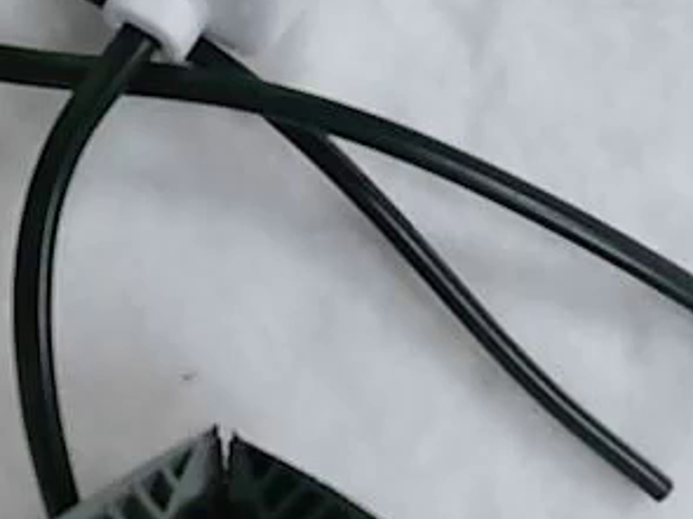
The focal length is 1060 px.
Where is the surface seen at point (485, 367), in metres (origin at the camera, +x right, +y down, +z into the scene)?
(0.019, 0.015, 0.144)

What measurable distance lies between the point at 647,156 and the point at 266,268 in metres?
0.06

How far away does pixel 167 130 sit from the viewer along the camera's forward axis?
0.490 ft

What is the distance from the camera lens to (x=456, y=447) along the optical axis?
14.2 centimetres

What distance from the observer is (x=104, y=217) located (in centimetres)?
14.7

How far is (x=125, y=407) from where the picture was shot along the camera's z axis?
0.464 ft

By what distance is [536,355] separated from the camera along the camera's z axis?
145 millimetres

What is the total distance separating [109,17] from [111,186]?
25 millimetres

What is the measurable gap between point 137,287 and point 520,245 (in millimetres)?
53

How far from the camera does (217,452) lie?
130 millimetres

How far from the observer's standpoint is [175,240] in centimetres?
14.7

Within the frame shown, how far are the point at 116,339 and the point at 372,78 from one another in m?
0.05

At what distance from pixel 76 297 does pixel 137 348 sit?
0.037ft

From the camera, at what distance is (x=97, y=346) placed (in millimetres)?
143

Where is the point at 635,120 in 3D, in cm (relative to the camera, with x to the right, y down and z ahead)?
(4.0, -1.9, 15.2)

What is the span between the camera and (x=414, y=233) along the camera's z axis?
0.467 ft

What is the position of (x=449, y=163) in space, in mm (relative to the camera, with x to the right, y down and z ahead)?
(13, -13, 140)

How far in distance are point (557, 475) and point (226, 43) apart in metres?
0.07
